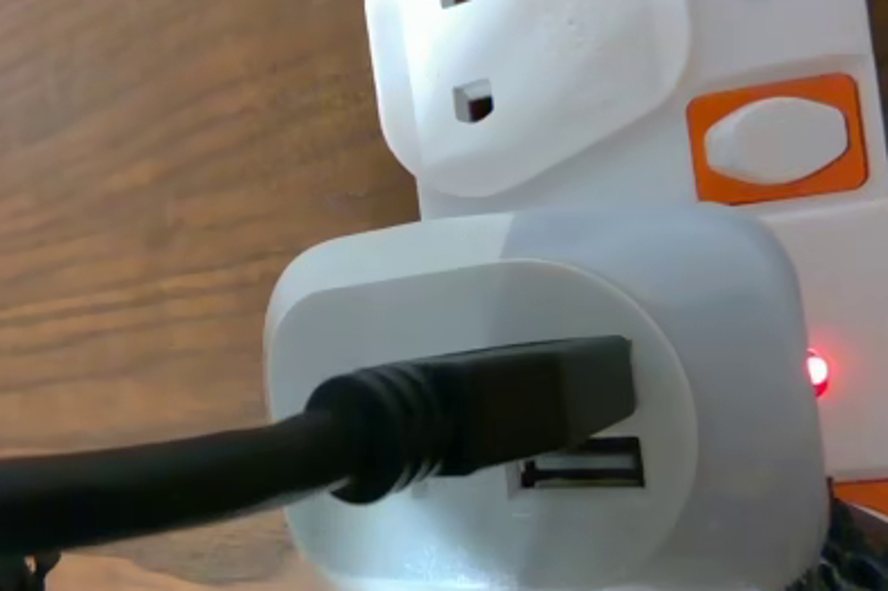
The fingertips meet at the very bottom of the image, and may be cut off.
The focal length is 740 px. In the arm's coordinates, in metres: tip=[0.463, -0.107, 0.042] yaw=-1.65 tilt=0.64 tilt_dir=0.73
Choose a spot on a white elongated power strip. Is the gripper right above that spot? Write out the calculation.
White elongated power strip: pixel (567, 48)
Where the gripper would land: (376, 585)
Offset right in the image ≈ 0.018 m
Offset up in the image ≈ 0.074 m
Image right, in the arm's axes = (cos(yaw), sin(yaw)) = (cos(-1.65), sin(-1.65)) = (-0.079, -0.997)
Image up, in the arm's axes = (-sin(yaw), cos(yaw)) = (0.997, -0.079)
Move = offset right × image right + offset up × image up = 0.018 × (-0.079, -0.997) + 0.074 × (0.997, -0.079) = (0.072, -0.024) m
New position = tip + move = (0.463, -0.107) + (0.072, -0.024) = (0.535, -0.131) m
Length of the move = √(0.072² + (-0.024)²) = 0.076 m
Lined up (within 0.02 m)? 0.076 ≥ 0.02, so no
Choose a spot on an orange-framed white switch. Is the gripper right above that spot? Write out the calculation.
Orange-framed white switch: pixel (775, 139)
Where the gripper would land: (376, 585)
Offset right in the image ≈ 0.045 m
Offset up in the image ≈ 0.059 m
Image right, in the arm's axes = (cos(yaw), sin(yaw)) = (cos(-1.65), sin(-1.65)) = (-0.079, -0.997)
Image up, in the arm's axes = (-sin(yaw), cos(yaw)) = (0.997, -0.079)
Move = offset right × image right + offset up × image up = 0.045 × (-0.079, -0.997) + 0.059 × (0.997, -0.079) = (0.055, -0.050) m
New position = tip + move = (0.463, -0.107) + (0.055, -0.050) = (0.518, -0.157) m
Length of the move = √(0.055² + (-0.050)²) = 0.074 m
Lined up (within 0.02 m)? 0.074 ≥ 0.02, so no
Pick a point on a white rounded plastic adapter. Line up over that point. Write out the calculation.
White rounded plastic adapter: pixel (703, 297)
Where the gripper would land: (376, 585)
Offset right in the image ≈ 0.039 m
Offset up in the image ≈ 0.037 m
Image right, in the arm's axes = (cos(yaw), sin(yaw)) = (cos(-1.65), sin(-1.65)) = (-0.079, -0.997)
Image up, in the arm's axes = (-sin(yaw), cos(yaw)) = (0.997, -0.079)
Move = offset right × image right + offset up × image up = 0.039 × (-0.079, -0.997) + 0.037 × (0.997, -0.079) = (0.034, -0.042) m
New position = tip + move = (0.463, -0.107) + (0.034, -0.042) = (0.497, -0.149) m
Length of the move = √(0.034² + (-0.042)²) = 0.054 m
Lined up to begin with (within 0.02 m)? 0.054 ≥ 0.02, so no
